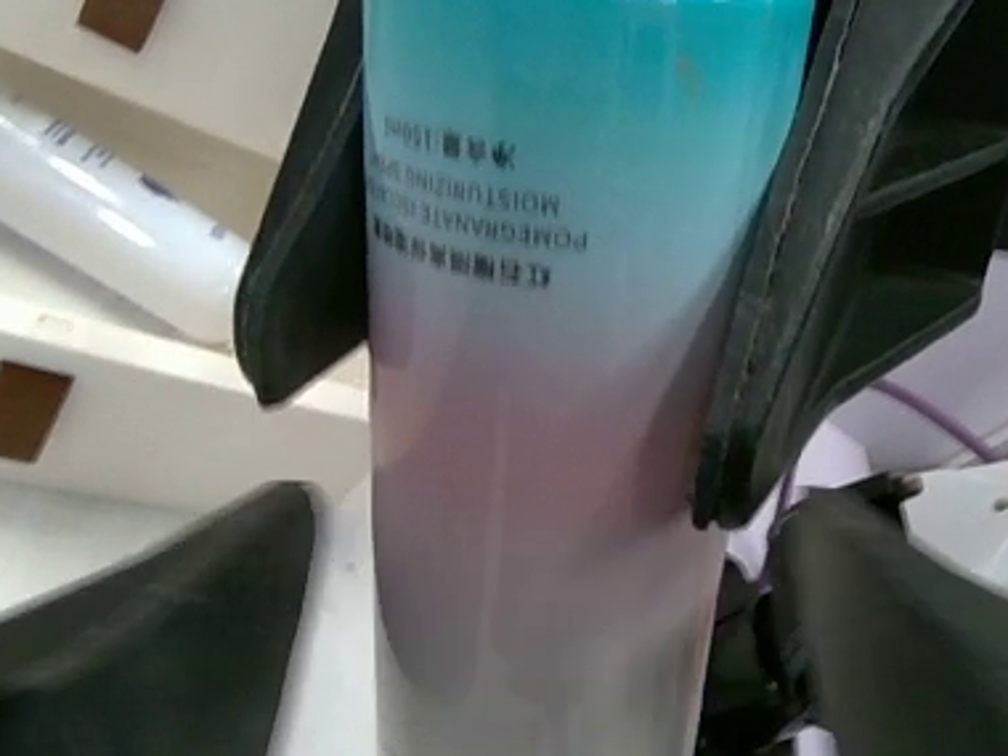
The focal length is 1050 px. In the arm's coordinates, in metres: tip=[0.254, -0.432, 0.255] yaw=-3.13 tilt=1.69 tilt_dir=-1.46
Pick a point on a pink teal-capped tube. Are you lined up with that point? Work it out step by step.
Pink teal-capped tube: at (545, 409)
Going straight down, the gripper lands at: (552, 509)
Offset right in the image ≈ -0.027 m
Offset up in the image ≈ -0.029 m (measured parallel to the ground, though from here the point appears above the landing spot)
Image right, in the arm's axes = (cos(yaw), sin(yaw)) = (cos(-3.13), sin(-3.13)) = (-1.000, -0.012)
Image up, in the arm's axes = (-sin(yaw), cos(yaw)) = (0.012, -1.000)
Move = offset right · image right + offset up · image up = -0.027 · (-1.000, -0.012) + (-0.029) · (0.012, -1.000) = (0.027, 0.029) m
Goal = tip + move = (0.254, -0.432) + (0.027, 0.029) = (0.281, -0.403) m
Distance to move = √(0.027² + 0.029²) = 0.040 m
Lined up (within 0.02 m)? 0.040 ≥ 0.02, so no
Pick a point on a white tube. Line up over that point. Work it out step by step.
White tube: at (67, 197)
Going straight down, the gripper lands at: (552, 509)
Offset right in the image ≈ -0.090 m
Offset up in the image ≈ 0.227 m
Image right, in the arm's axes = (cos(yaw), sin(yaw)) = (cos(-3.13), sin(-3.13)) = (-1.000, -0.012)
Image up, in the arm's axes = (-sin(yaw), cos(yaw)) = (0.012, -1.000)
Move = offset right · image right + offset up · image up = -0.090 · (-1.000, -0.012) + 0.227 · (0.012, -1.000) = (0.093, -0.226) m
Goal = tip + move = (0.254, -0.432) + (0.093, -0.226) = (0.347, -0.658) m
Distance to move = √(0.093² + (-0.226)²) = 0.244 m
Lined up before the move (within 0.02 m)? 0.244 ≥ 0.02, so no
